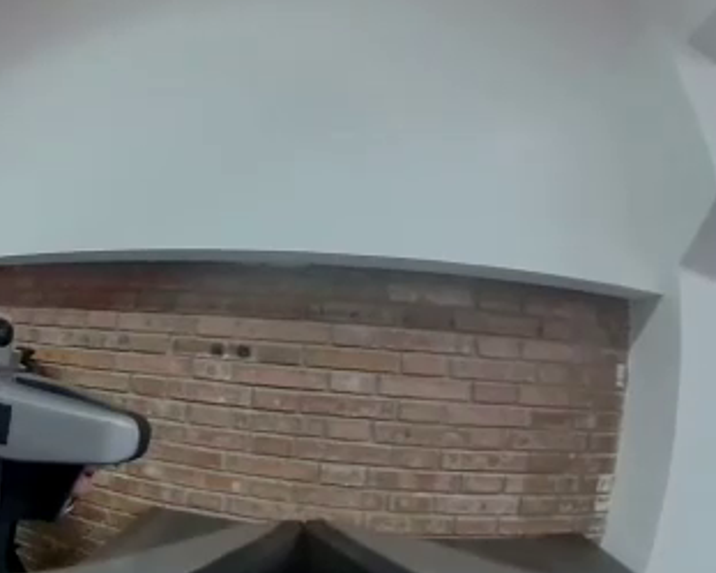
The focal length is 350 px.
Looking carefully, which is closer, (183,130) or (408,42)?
(183,130)

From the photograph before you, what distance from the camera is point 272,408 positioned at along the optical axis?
0.812 metres

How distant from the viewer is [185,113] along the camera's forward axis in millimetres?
838

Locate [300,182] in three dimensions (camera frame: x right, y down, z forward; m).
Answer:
(-0.127, -0.240, 0.795)

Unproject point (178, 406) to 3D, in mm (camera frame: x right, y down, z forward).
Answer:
(-473, 308, 801)

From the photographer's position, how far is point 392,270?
0.902 meters

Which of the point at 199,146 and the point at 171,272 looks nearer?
the point at 199,146

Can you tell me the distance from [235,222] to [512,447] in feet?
2.884

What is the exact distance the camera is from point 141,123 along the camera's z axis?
2.734ft

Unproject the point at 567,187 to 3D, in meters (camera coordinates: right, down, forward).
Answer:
(0.516, -0.255, 0.826)

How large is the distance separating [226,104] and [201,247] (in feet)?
1.306

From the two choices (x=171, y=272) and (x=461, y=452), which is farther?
(x=171, y=272)

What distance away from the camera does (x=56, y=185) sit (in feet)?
2.597

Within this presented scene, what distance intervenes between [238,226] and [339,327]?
34.5 cm

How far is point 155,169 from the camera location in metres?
0.800

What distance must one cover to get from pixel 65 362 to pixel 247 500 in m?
0.700

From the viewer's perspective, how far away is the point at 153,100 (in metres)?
0.851

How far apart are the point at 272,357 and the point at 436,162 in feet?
2.011

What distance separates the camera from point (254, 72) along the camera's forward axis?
2.851ft

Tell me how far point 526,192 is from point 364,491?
2.694 feet

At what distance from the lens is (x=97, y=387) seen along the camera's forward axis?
2.623 ft
